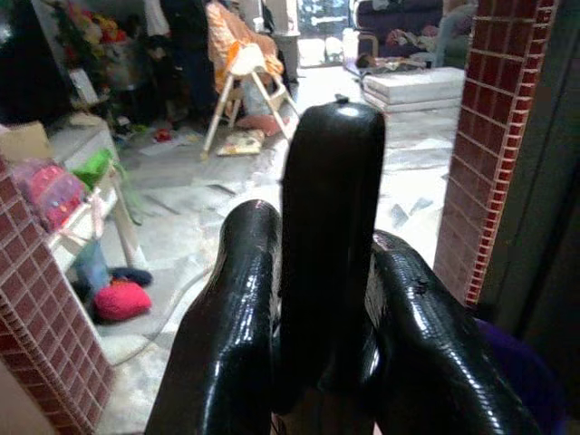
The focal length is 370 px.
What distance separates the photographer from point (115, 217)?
1.238 metres

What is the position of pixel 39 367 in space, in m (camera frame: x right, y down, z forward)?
(-0.492, 0.297, 0.725)

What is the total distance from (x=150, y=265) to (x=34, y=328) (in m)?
0.678

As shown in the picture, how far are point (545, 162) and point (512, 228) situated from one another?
12.9 centimetres

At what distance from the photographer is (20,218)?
28.30 inches

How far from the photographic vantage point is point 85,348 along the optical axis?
878mm

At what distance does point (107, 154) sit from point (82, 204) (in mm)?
250

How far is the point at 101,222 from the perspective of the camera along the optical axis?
1078 mm

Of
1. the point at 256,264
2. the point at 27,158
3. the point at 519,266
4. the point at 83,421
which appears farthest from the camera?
the point at 27,158

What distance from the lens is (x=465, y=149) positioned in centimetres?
69.7

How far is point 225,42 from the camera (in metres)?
1.947

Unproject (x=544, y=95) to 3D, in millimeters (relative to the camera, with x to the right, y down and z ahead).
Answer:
(369, -176, 531)

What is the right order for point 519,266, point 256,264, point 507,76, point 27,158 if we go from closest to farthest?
point 256,264
point 507,76
point 519,266
point 27,158

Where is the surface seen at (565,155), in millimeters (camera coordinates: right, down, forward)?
(433, -96, 576)

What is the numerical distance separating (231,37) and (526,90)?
1.747 meters

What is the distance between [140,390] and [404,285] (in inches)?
42.17

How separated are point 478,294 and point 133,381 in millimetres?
874

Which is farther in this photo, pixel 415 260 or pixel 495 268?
pixel 495 268

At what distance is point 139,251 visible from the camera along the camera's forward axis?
134.0cm

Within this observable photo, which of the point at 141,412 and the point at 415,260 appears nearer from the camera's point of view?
the point at 415,260

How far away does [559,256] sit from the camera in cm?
65.3

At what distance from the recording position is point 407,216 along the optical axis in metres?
1.524

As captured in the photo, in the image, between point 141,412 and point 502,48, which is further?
point 141,412
